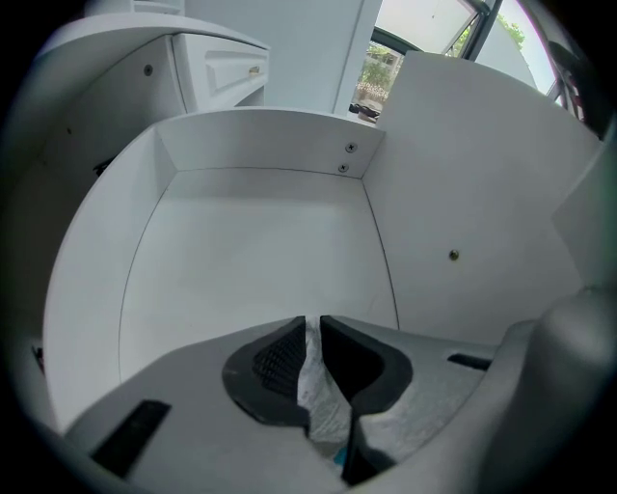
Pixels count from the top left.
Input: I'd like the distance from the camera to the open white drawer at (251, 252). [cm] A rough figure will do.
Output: around 14 centimeters
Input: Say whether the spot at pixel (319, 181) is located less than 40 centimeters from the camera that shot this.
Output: yep
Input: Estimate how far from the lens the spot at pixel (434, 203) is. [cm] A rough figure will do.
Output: around 10 centimeters
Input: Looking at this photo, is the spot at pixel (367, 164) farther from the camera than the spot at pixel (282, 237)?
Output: yep
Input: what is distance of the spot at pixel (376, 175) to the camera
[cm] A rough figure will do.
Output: around 17 centimeters
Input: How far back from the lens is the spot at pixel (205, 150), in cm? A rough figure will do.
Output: around 15 centimeters
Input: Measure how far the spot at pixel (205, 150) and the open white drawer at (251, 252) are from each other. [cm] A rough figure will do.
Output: around 15 centimeters
